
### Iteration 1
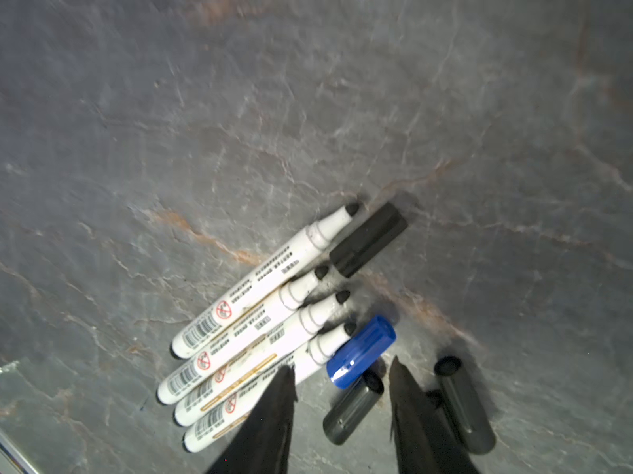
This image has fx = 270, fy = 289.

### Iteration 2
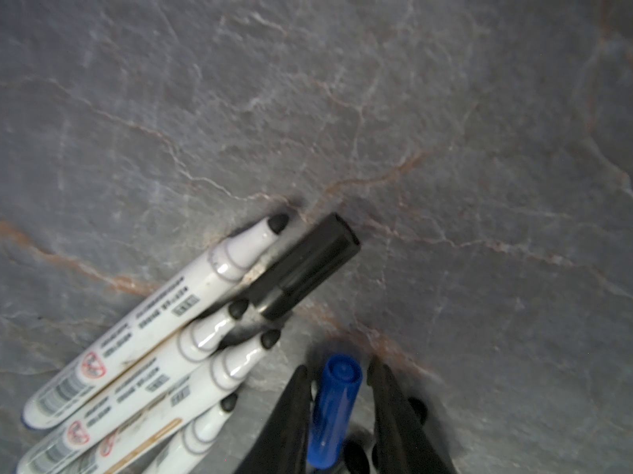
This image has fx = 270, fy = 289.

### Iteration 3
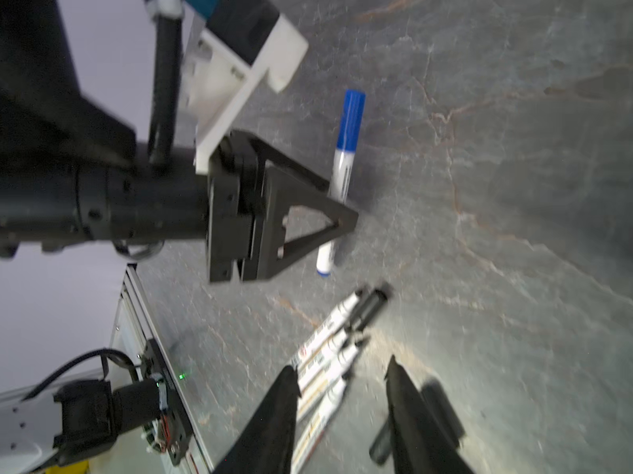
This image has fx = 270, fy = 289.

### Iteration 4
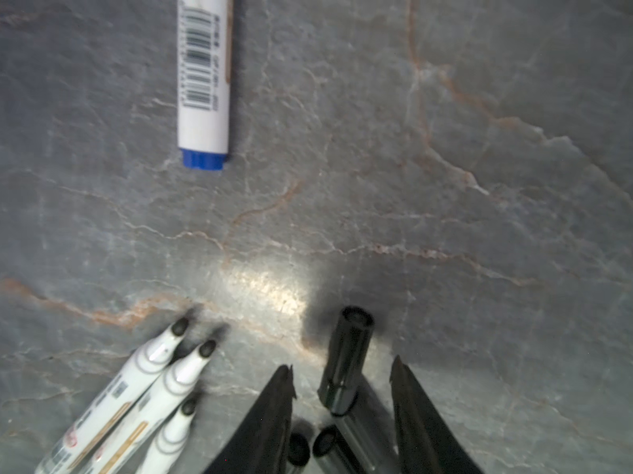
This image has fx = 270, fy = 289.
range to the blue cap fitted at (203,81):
79 mm
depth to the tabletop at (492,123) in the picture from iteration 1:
96 mm
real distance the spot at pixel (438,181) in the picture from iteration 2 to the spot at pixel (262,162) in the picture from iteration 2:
52 mm
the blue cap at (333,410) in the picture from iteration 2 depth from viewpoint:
89 mm
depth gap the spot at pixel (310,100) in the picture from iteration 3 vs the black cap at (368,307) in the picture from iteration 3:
65 mm
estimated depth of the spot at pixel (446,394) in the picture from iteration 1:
111 mm
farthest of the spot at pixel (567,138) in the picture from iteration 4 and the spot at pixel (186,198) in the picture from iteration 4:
the spot at pixel (186,198) in the picture from iteration 4
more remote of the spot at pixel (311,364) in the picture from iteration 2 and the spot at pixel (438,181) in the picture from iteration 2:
the spot at pixel (311,364) in the picture from iteration 2
